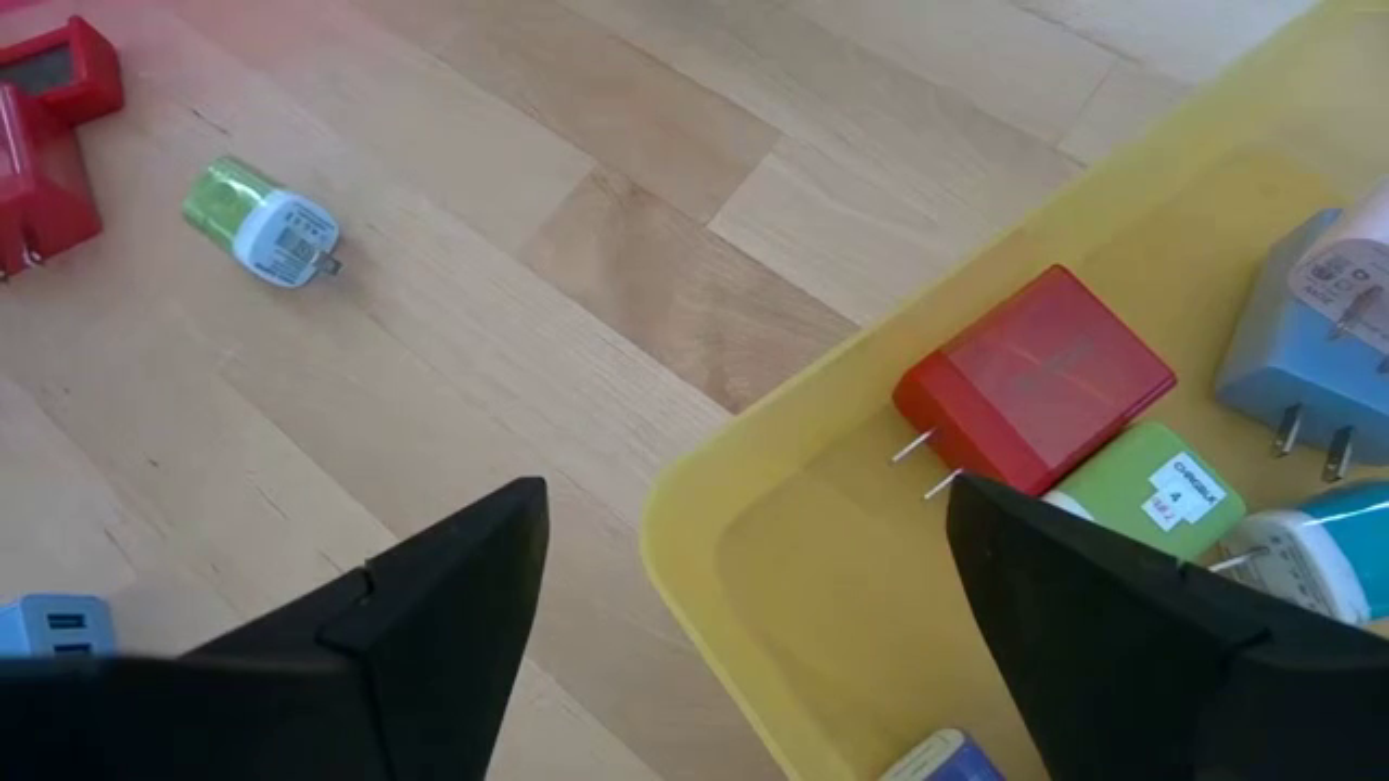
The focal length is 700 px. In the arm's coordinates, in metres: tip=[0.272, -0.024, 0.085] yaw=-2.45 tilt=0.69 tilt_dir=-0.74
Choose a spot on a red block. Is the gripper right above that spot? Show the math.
Red block: pixel (51, 218)
Where the gripper would land: (772, 564)
Gap right in the picture ≈ -0.251 m
Gap up in the picture ≈ 0.121 m
Picture right, in the arm's axes = (cos(yaw), sin(yaw)) = (cos(-2.45), sin(-2.45)) = (-0.770, -0.638)
Picture up, in the arm's axes = (-sin(yaw), cos(yaw)) = (0.638, -0.770)
Move = gap right × picture right + gap up × picture up = -0.251 × (-0.770, -0.638) + 0.121 × (0.638, -0.770) = (0.270, 0.067) m
Target = tip + move = (0.272, -0.024) + (0.270, 0.067) = (0.542, 0.043) m
Distance to move = √(0.270² + 0.067²) = 0.278 m
Lined up (within 0.02 m)? 0.278 ≥ 0.02, so no
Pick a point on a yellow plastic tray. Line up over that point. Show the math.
Yellow plastic tray: pixel (793, 534)
Where the gripper would land: (772, 564)
Gap right in the picture ≈ 0.007 m
Gap up in the picture ≈ 0.008 m
Picture right, in the arm's axes = (cos(yaw), sin(yaw)) = (cos(-2.45), sin(-2.45)) = (-0.770, -0.638)
Picture up, in the arm's axes = (-sin(yaw), cos(yaw)) = (0.638, -0.770)
Move = gap right × picture right + gap up × picture up = 0.007 × (-0.770, -0.638) + 0.008 × (0.638, -0.770) = (0.000, -0.011) m
Target = tip + move = (0.272, -0.024) + (0.000, -0.011) = (0.272, -0.035) m
Distance to move = √(0.000² + (-0.011)²) = 0.011 m
Lined up to begin with (within 0.02 m)? 0.011 < 0.02, so yes
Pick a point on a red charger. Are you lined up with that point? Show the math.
Red charger: pixel (1021, 398)
Where the gripper would land: (772, 564)
Gap right in the picture ≈ 0.067 m
Gap up in the picture ≈ 0.038 m
Picture right, in the arm's axes = (cos(yaw), sin(yaw)) = (cos(-2.45), sin(-2.45)) = (-0.770, -0.638)
Picture up, in the arm's axes = (-sin(yaw), cos(yaw)) = (0.638, -0.770)
Move = gap right × picture right + gap up × picture up = 0.067 × (-0.770, -0.638) + 0.038 × (0.638, -0.770) = (-0.027, -0.072) m
Target = tip + move = (0.272, -0.024) + (-0.027, -0.072) = (0.245, -0.096) m
Distance to move = √((-0.027)² + (-0.072)²) = 0.077 m
Lined up (within 0.02 m)? 0.077 ≥ 0.02, so no
